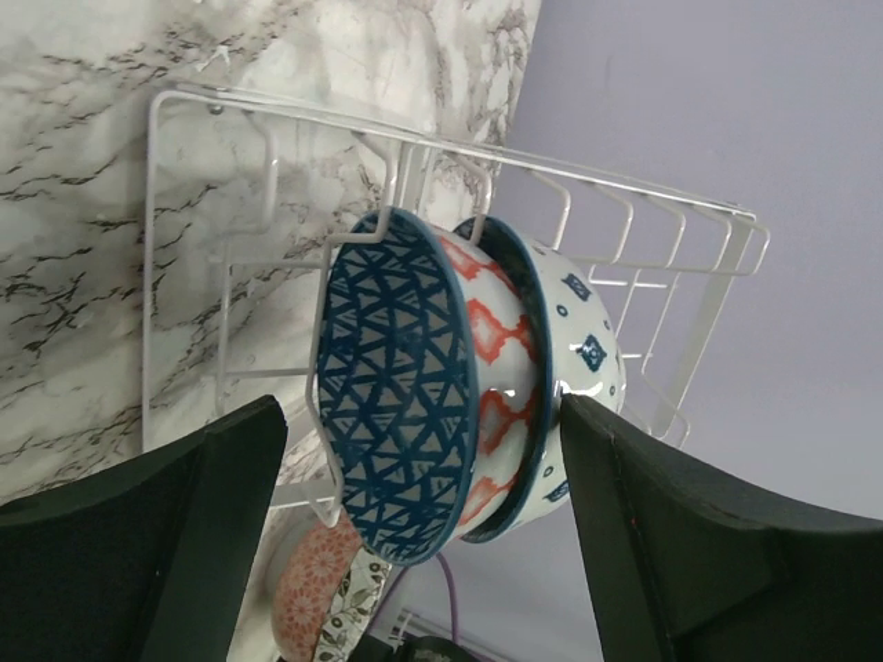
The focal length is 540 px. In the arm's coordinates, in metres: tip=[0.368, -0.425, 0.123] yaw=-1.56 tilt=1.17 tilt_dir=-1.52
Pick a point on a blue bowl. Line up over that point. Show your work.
Blue bowl: at (396, 373)
Spot straight below the gripper: (420, 405)
Error right in the picture ≈ 0.039 m (measured parallel to the ground, though from here the point appears left of the landing spot)
Error up in the picture ≈ -0.044 m (measured parallel to the ground, though from here the point appears above the landing spot)
Picture right, in the arm's axes = (cos(yaw), sin(yaw)) = (cos(-1.56), sin(-1.56)) = (0.011, -1.000)
Picture up, in the arm's axes = (-sin(yaw), cos(yaw)) = (1.000, 0.011)
Move = error right * picture right + error up * picture up = 0.039 * (0.011, -1.000) + (-0.044) * (1.000, 0.011) = (-0.044, -0.039) m
Target = tip + move = (0.368, -0.425) + (-0.044, -0.039) = (0.324, -0.464) m
Distance to move = sqrt((-0.044)^2 + (-0.039)^2) = 0.059 m
Already lined up (within 0.02 m)? 0.059 >= 0.02, so no
